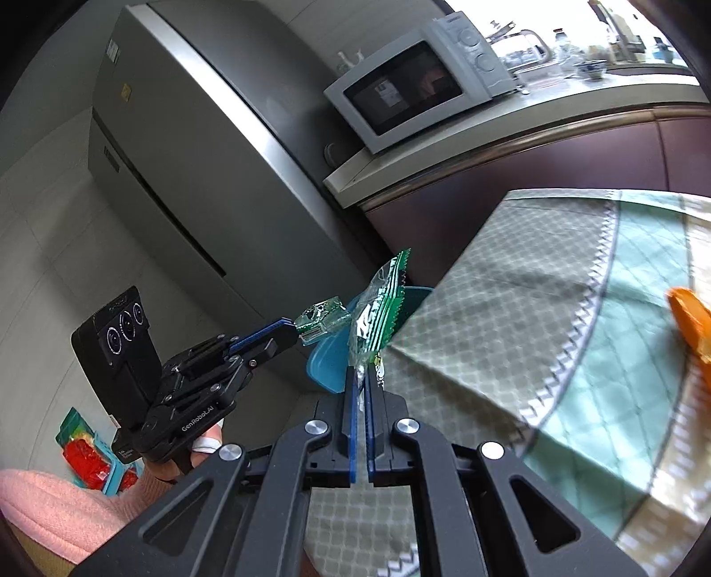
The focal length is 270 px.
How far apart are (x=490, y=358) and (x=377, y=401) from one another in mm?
126

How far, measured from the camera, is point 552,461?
0.102 metres

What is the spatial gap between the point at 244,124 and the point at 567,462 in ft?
2.272

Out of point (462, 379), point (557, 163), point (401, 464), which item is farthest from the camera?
point (557, 163)

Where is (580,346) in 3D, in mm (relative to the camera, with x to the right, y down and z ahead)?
(148, 26, 135)

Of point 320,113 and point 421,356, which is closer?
point 421,356

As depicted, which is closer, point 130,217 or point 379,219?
point 379,219

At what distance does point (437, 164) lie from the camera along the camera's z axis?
0.462m

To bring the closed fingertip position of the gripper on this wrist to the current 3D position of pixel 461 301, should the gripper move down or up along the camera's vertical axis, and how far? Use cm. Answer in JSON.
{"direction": "up", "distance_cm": 4.2}

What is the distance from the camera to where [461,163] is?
43.6 cm

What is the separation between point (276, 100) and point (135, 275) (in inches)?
40.35

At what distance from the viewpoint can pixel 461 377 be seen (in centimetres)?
18.3

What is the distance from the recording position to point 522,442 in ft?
0.405

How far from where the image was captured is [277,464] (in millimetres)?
61

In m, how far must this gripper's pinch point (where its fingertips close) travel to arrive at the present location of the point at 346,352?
0.337

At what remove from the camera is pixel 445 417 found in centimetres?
17.2

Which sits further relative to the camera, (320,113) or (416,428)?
(320,113)

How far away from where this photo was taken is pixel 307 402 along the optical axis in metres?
1.493

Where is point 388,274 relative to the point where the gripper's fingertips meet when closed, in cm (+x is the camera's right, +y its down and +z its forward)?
(1.4, -5.3, 0.5)

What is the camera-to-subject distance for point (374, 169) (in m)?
0.548

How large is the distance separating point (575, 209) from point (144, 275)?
1.479 meters

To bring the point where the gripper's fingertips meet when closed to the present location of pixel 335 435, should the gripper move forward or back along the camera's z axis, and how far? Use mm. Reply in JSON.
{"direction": "back", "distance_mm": 49}

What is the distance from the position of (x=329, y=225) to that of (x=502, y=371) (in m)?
0.512

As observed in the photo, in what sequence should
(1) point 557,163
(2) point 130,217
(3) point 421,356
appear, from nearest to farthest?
(3) point 421,356 → (1) point 557,163 → (2) point 130,217

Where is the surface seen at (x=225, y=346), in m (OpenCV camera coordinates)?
(-0.107, 0.032, 0.202)

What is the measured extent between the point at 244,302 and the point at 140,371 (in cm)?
84.6

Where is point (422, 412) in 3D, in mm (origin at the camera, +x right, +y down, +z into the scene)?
(48, 77, 186)
